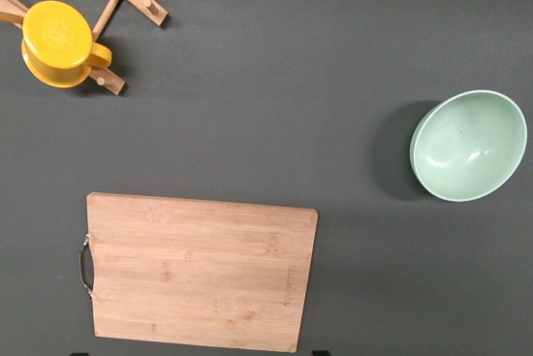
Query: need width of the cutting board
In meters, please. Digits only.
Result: 0.324
